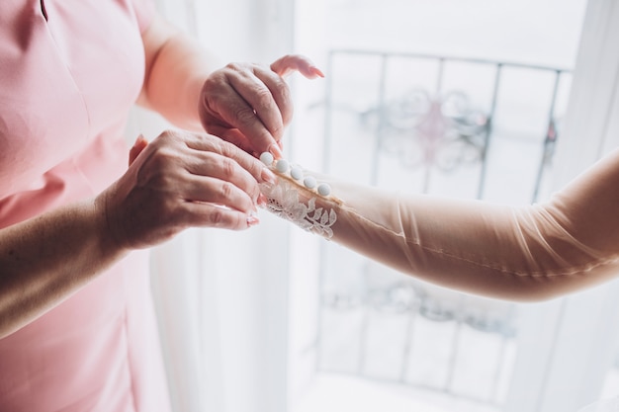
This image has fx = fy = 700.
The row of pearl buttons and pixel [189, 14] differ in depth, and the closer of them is the row of pearl buttons.
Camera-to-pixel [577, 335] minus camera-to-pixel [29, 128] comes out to 21.5 centimeters.
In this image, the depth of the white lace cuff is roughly 59.9 centimeters.
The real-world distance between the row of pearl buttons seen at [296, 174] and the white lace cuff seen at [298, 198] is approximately 2.0 centimeters.
